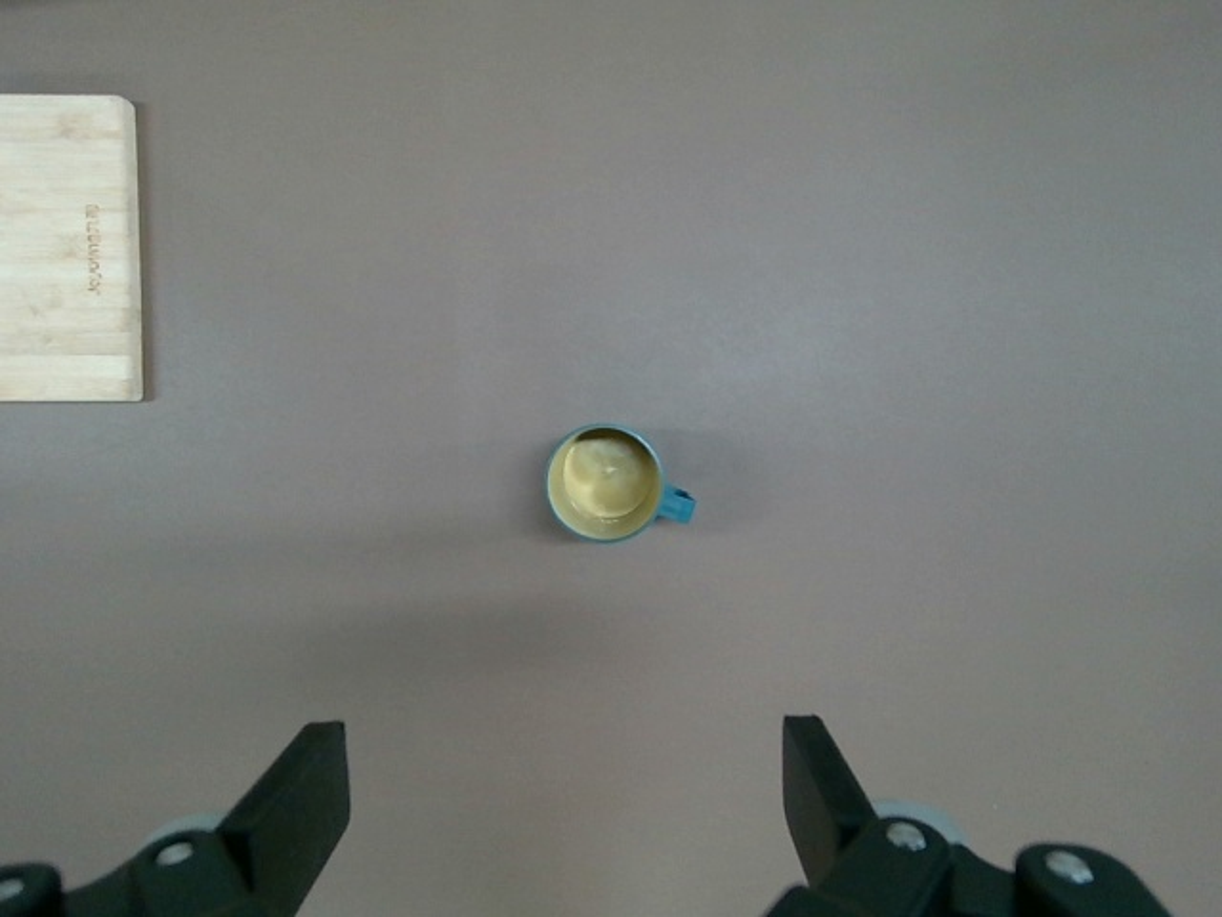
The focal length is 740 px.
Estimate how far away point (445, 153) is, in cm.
59.1
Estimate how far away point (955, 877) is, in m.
0.099
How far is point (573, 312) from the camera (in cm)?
59.6
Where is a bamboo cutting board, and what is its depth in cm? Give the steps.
Position in the image: (69, 218)
Endpoints: (71, 96), (71, 400)
Size in the image = 400 - 96 = 304 px
Real size ≈ 23.9 cm
Distance from the camera = focal length * real size / size in the image = 740 * 23.9 / 304 = 58.2 cm
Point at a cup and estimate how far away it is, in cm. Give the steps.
Position in the image: (608, 491)
Endpoints: (549, 498), (662, 467)
Size in the image = sqrt((662 - 549)^2 + (498 - 467)^2) = 117 px
Real size ≈ 8.8 cm
Distance from the camera = focal length * real size / size in the image = 740 * 8.8 / 117 = 55.7 cm
